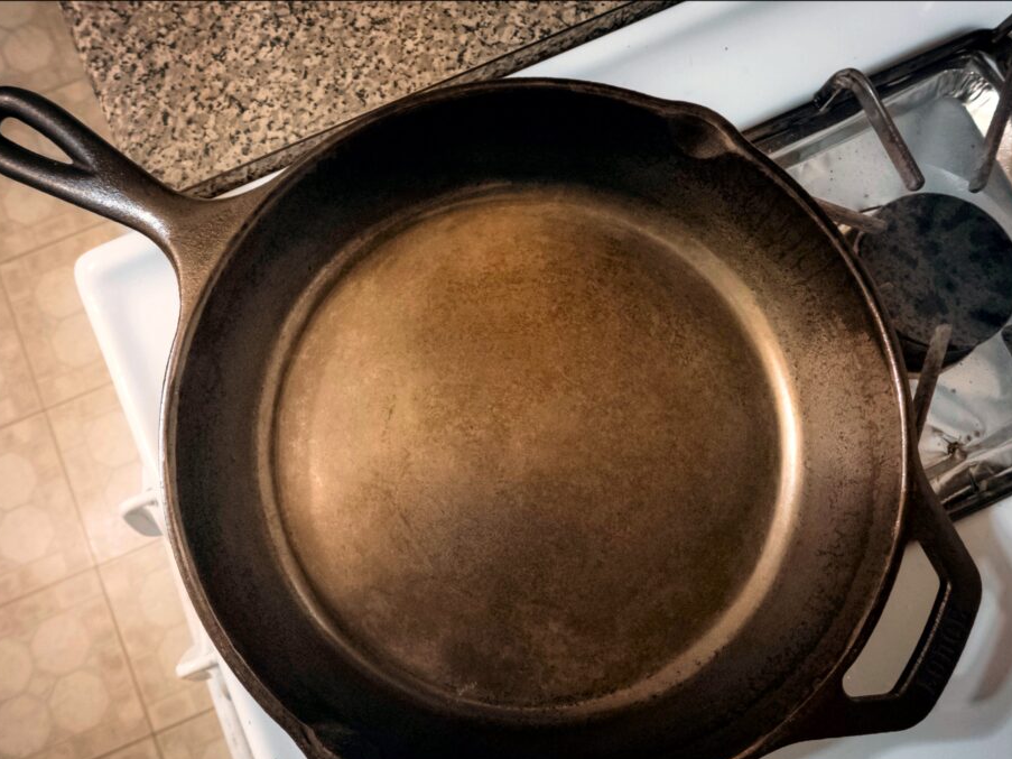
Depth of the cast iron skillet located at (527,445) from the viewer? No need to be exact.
Roughly 42 cm from the viewpoint.

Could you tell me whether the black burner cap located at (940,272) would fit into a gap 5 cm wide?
No

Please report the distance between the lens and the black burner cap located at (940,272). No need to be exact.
It's 40 cm away.

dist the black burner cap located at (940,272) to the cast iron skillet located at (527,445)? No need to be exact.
It's about 19 cm.

